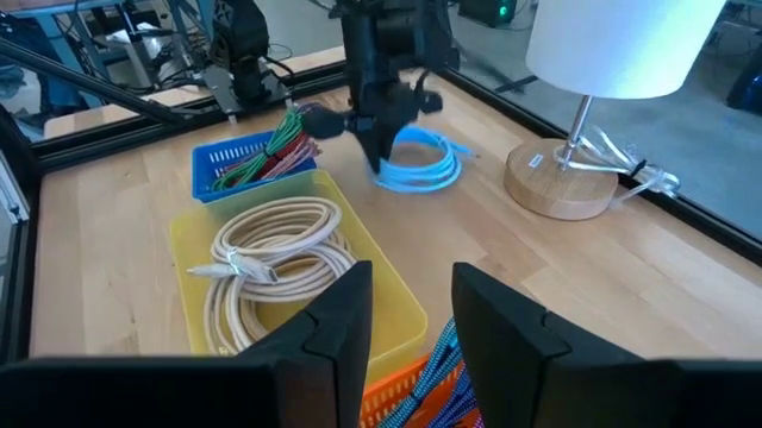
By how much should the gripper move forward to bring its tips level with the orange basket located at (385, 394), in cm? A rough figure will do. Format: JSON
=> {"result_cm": 14}
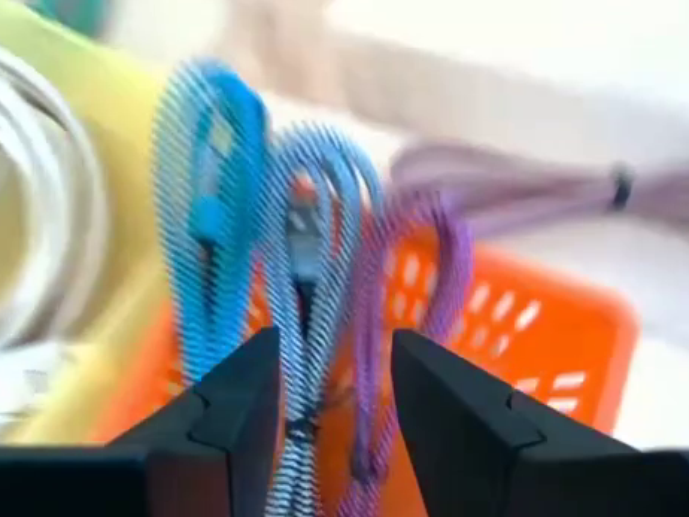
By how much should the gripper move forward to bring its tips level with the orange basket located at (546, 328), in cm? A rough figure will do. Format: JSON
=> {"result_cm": 2}
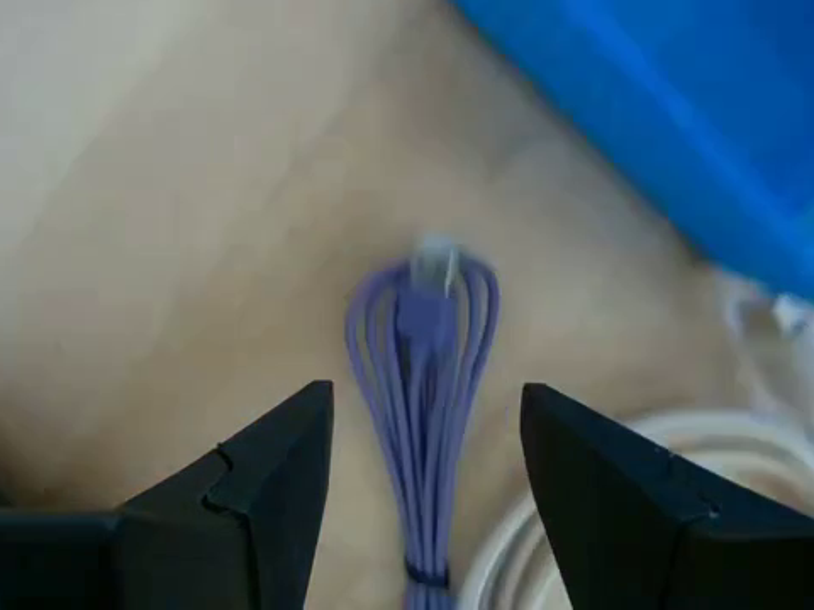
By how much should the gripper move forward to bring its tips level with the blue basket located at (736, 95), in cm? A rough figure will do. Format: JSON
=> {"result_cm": 8}
